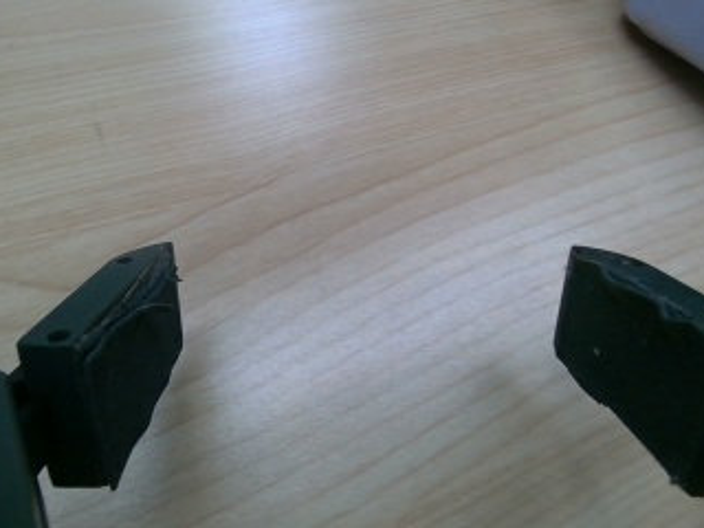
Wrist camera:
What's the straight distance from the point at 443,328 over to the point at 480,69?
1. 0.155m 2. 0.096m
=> 2. 0.096m
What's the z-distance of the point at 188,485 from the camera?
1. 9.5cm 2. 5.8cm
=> 1. 9.5cm
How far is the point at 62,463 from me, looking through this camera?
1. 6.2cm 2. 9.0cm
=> 1. 6.2cm
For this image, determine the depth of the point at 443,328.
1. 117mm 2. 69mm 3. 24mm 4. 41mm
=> 1. 117mm
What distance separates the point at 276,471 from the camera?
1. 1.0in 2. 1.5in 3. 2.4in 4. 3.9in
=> 4. 3.9in
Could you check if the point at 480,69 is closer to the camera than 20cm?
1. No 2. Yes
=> 2. Yes
